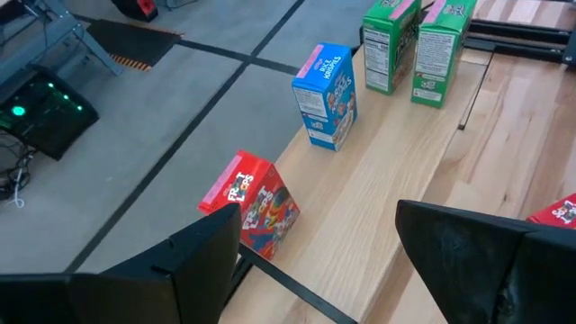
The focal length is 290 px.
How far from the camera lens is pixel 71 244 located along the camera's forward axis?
1737 mm

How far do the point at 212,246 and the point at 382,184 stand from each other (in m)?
0.321

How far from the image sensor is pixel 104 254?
1.637m

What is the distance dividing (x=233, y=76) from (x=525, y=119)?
194.3cm

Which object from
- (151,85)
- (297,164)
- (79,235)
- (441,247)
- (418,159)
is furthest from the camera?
(151,85)

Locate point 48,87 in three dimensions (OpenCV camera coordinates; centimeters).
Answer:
(-171.5, -54.5, 203.2)

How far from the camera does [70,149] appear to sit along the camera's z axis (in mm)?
2200

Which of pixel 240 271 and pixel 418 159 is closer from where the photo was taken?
pixel 418 159

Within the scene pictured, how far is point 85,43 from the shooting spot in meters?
2.330

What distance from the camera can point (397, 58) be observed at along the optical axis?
0.395 metres

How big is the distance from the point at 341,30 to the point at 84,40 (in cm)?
204.5

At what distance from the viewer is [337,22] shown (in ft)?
7.226

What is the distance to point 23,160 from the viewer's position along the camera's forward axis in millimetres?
2198

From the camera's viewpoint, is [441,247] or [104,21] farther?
[104,21]

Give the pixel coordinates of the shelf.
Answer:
(395, 194)

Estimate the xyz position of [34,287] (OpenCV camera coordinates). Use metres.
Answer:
(-0.031, 0.015, 0.035)

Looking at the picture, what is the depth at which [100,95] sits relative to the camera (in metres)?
2.465

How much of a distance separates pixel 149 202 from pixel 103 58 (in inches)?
60.72
